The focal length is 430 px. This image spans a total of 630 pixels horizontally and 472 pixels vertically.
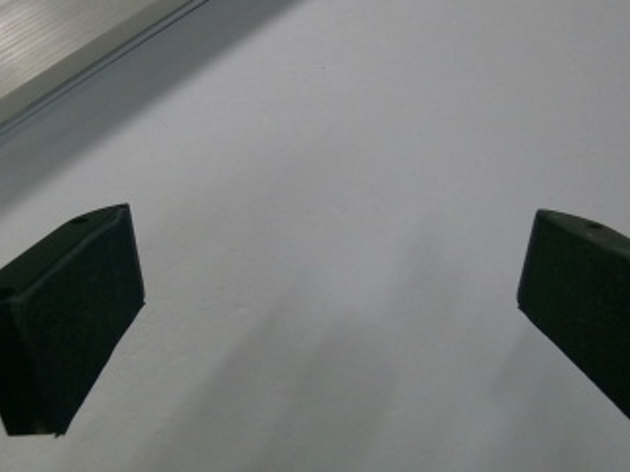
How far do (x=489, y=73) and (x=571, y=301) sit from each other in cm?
14.3

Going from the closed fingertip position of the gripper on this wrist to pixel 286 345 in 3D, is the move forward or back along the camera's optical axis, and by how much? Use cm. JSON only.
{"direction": "forward", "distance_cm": 2.2}

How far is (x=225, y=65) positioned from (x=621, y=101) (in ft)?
0.576

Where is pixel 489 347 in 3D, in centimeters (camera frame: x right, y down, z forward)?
(5.3, 3.4, 13.1)

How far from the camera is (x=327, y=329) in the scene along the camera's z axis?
0.447ft

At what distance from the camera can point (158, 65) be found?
8.19 inches

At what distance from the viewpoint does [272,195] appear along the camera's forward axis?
16.5 centimetres

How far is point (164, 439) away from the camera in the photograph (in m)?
0.121

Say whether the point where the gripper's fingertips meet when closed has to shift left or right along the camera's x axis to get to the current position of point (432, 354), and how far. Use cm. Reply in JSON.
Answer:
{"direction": "right", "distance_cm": 2.9}

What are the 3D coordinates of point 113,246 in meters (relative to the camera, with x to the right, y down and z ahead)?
(-0.040, 0.002, 0.083)

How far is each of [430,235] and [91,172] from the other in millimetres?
138

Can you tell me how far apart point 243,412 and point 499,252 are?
0.099 m

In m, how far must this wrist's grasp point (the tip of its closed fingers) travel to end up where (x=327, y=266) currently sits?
0.037

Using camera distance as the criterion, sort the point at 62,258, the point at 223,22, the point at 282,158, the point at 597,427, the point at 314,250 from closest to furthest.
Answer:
the point at 62,258 → the point at 597,427 → the point at 314,250 → the point at 282,158 → the point at 223,22

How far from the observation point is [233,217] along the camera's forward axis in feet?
0.525

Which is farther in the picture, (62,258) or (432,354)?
(432,354)

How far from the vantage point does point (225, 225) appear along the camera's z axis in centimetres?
15.8

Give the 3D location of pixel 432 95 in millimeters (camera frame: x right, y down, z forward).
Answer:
(51, -62, 189)

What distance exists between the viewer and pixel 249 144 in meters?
0.179

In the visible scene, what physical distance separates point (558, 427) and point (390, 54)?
0.167m

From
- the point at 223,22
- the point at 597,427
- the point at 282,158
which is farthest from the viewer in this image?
the point at 223,22

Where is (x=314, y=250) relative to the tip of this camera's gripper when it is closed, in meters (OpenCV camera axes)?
(-0.007, 0.003, 0.039)

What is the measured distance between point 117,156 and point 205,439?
121mm

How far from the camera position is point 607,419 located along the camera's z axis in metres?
0.120

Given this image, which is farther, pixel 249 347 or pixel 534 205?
pixel 534 205

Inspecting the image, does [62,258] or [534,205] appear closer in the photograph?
[62,258]

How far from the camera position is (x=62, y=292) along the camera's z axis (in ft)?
0.224
